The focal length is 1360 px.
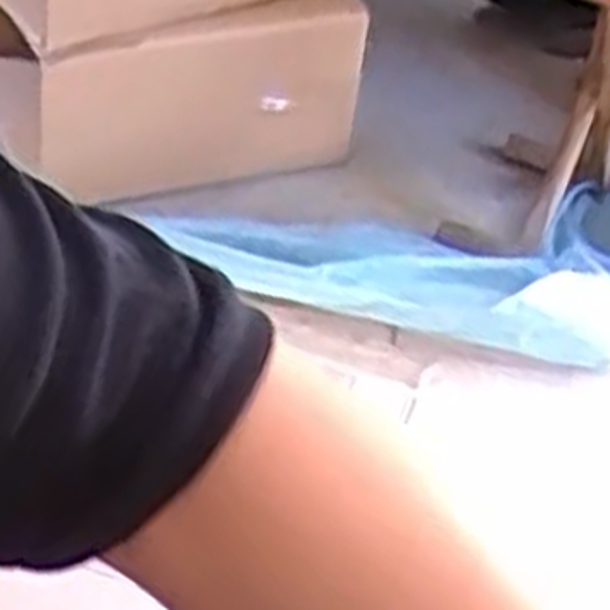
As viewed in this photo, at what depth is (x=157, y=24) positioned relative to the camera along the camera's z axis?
136.0 cm

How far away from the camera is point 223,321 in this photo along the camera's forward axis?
33.1 centimetres

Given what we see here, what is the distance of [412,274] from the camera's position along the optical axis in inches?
52.51

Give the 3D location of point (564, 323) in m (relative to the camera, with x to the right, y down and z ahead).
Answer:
(0.229, 0.015, 1.231)

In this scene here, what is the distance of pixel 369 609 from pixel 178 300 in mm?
83

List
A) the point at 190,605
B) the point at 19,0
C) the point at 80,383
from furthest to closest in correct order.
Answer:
the point at 19,0
the point at 190,605
the point at 80,383

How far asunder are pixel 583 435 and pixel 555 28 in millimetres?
739

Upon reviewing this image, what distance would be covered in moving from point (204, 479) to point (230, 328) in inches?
1.45

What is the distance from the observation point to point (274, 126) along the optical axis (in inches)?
57.03

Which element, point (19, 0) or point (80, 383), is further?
point (19, 0)

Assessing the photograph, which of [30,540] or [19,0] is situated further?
[19,0]

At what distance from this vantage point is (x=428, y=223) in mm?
1491

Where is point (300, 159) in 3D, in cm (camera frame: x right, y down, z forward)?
(-0.5, -16.2, 151.1)

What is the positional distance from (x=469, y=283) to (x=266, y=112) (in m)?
0.293

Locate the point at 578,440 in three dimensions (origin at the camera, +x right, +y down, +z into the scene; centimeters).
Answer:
(25.4, 12.5, 130.6)

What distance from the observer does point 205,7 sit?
1352 millimetres

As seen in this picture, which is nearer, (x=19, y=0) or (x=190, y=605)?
(x=190, y=605)

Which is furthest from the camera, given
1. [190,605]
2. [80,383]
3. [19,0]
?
[19,0]

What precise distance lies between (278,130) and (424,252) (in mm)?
214

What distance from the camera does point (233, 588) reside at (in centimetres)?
32.6

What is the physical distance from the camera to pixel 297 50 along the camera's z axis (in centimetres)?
140.2

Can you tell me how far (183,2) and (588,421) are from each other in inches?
22.19

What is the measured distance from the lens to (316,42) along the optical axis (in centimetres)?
140.5
